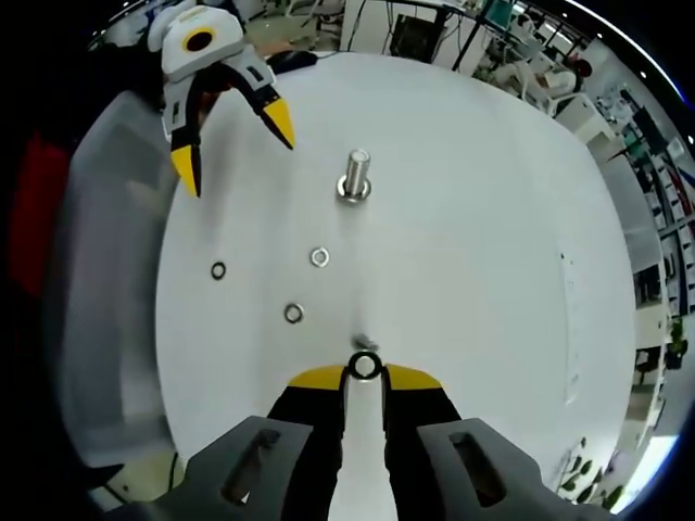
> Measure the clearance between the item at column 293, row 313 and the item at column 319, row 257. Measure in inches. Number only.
1.7
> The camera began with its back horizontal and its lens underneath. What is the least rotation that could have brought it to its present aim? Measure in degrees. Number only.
16
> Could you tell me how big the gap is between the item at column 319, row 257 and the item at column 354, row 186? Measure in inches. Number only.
2.1
